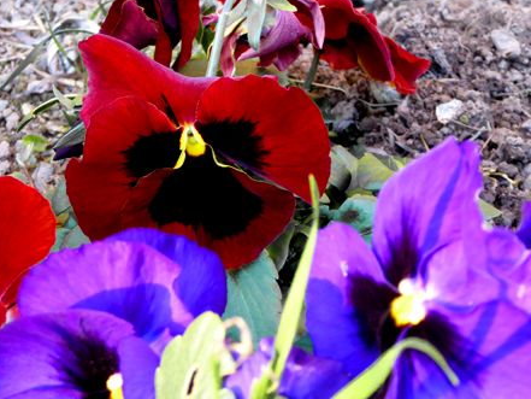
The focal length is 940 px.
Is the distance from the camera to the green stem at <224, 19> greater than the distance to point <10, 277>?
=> yes
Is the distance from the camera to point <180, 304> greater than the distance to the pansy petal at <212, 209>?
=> no
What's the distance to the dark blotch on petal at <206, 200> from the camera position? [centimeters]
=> Looks like 23.3 cm.
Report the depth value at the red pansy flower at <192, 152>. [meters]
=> The depth is 0.230 m.
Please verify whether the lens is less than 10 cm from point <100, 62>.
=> no
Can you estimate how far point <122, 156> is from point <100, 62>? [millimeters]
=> Roughly 23 mm in a straight line.
